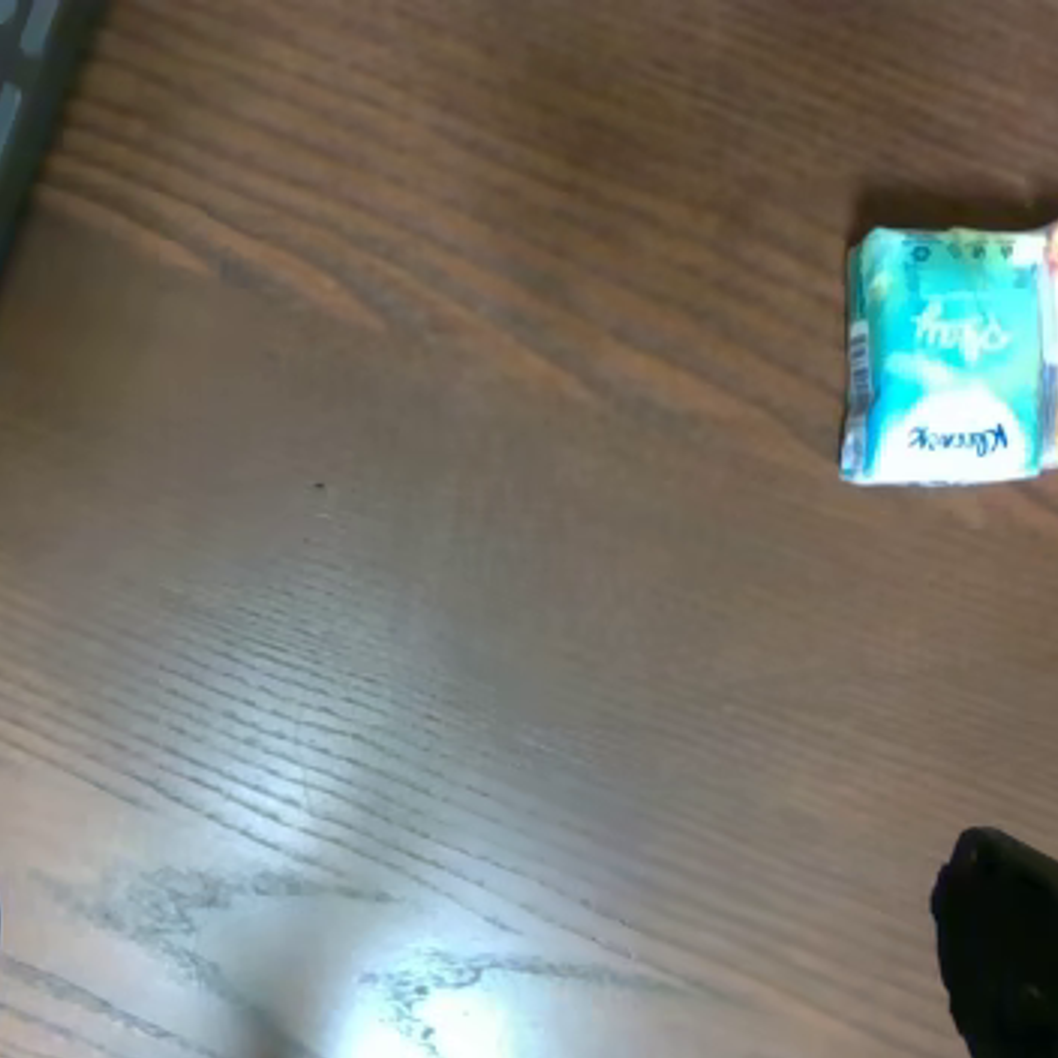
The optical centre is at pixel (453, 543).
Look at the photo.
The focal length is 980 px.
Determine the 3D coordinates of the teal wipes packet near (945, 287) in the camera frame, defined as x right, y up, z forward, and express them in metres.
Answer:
(0.142, 0.074, 0.282)
